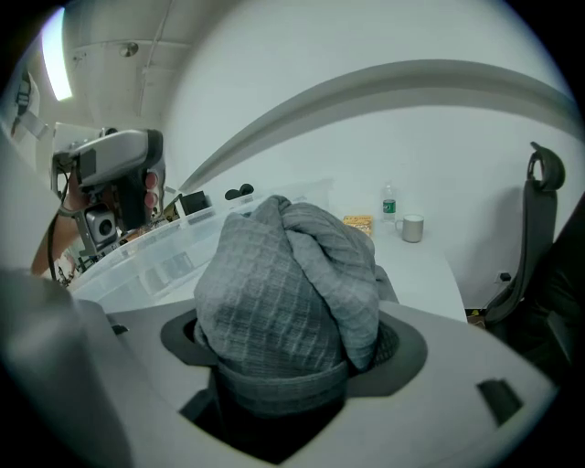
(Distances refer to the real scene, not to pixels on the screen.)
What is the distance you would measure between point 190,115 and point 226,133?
0.811 metres

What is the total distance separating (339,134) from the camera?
0.634 meters

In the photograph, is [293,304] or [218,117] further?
[218,117]

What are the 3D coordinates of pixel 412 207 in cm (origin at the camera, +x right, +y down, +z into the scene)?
(64.0, -11.4, 56.7)

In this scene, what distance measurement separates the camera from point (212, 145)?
3.412ft

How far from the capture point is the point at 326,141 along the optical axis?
27.08 inches

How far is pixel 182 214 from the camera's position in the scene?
4.320 ft

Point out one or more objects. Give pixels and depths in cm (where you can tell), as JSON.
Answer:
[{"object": "black chair", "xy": [538, 228]}, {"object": "cloth", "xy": [283, 273], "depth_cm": 7.0}]

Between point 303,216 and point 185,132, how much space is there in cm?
211.5

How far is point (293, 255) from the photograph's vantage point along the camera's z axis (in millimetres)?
78

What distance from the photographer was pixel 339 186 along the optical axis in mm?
762

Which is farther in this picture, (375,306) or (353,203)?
(353,203)

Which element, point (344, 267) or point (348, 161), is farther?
point (348, 161)

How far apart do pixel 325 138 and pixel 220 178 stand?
47.80 inches

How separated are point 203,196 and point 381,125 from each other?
6.598 feet

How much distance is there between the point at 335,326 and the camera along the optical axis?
0.072 meters

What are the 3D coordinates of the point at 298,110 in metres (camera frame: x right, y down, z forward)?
(0.059, -0.717, 0.671)

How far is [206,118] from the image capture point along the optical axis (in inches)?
37.27
